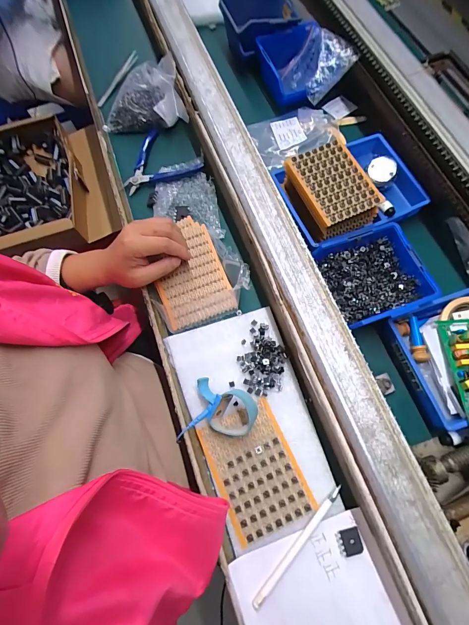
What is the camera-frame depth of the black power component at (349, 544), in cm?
30.8
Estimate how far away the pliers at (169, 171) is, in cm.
50.0
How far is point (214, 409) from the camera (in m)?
0.34
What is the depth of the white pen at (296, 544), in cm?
31.5
